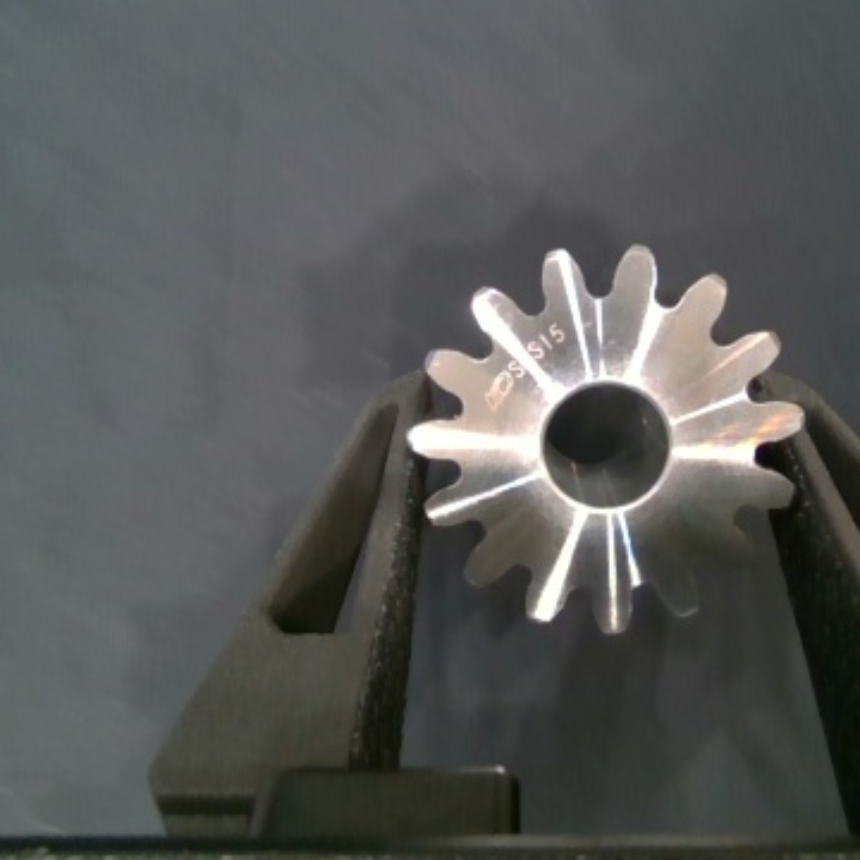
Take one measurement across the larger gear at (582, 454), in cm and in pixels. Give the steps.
Physical size ≈ 4.8 cm
Edges: (472, 582), (726, 290)
Size in pixels = √((726 − 472)² + (582 − 290)²) = 387 px
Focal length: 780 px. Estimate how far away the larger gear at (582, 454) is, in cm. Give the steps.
Depth = focal length × physical size / size in pixels = 780 × 4.8 / 387 = 9.7 cm
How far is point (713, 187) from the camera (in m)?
0.15
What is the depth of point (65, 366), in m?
0.15
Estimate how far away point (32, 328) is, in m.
0.15
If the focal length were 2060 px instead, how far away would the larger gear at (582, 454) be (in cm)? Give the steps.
Depth = focal length × physical size / size in pixels = 2060 × 4.8 / 387 = 25.6 cm
